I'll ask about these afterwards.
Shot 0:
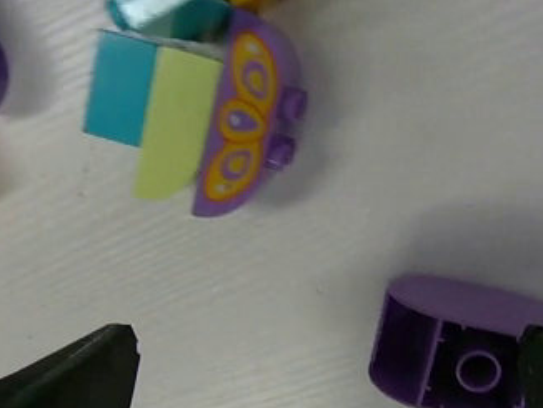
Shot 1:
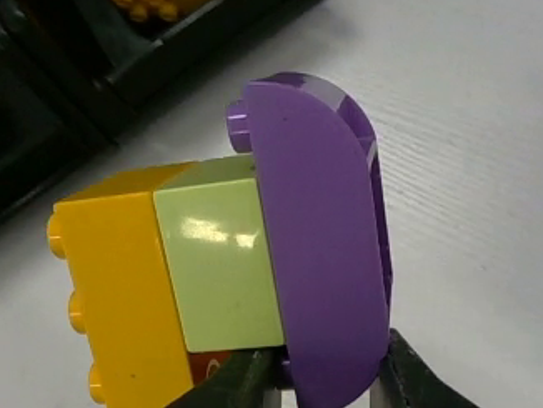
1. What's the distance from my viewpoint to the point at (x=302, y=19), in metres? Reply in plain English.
Close to 0.323 metres.
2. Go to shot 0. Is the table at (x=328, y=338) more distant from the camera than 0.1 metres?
yes
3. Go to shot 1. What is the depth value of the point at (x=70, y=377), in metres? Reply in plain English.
It's 0.316 metres away.
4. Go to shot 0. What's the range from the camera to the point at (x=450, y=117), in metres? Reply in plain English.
Depth: 0.214 metres.
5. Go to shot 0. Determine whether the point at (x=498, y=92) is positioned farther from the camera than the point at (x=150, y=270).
no
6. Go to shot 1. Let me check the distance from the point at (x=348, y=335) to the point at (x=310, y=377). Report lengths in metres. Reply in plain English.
About 0.011 metres, straight-line.
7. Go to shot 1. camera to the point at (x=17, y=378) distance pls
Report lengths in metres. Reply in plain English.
It's 0.325 metres away.
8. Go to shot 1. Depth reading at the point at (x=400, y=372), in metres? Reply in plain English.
Roughly 0.108 metres from the viewpoint.
